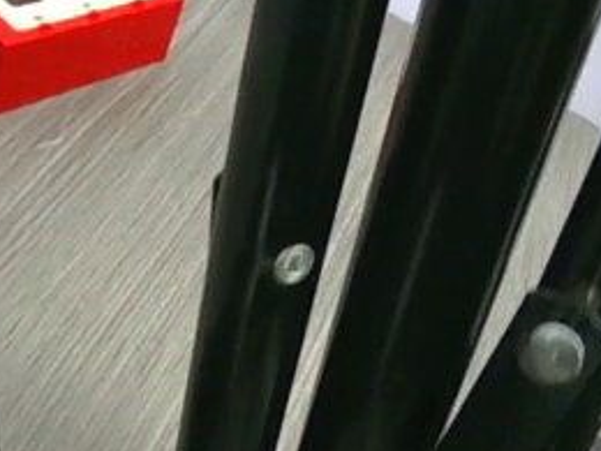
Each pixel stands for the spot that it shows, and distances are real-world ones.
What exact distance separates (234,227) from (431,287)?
0.020 m

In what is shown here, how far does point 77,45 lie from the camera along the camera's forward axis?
15.02 inches

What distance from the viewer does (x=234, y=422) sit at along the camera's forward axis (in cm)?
10.7

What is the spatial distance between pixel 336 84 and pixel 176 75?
1.142ft

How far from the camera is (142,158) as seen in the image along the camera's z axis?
38.2 cm

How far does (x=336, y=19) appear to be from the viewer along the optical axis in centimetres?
9.2

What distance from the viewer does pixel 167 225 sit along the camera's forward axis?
360mm

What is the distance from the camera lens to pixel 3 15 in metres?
0.359

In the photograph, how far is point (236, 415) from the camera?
10.7cm

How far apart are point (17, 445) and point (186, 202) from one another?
131mm

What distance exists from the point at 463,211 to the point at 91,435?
0.679 ft

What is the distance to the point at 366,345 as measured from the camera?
10.3cm

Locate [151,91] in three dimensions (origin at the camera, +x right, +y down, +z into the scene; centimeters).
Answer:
(-6.2, -5.4, 41.7)

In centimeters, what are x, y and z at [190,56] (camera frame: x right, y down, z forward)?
(-4.9, -7.3, 44.9)

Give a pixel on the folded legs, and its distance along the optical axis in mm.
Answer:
(384, 338), 101 mm
